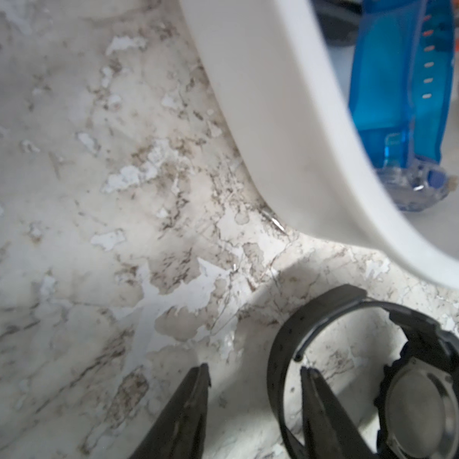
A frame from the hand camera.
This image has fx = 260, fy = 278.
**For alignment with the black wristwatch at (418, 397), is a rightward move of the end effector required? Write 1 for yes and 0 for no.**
1

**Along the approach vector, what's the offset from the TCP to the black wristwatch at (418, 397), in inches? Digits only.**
0.2

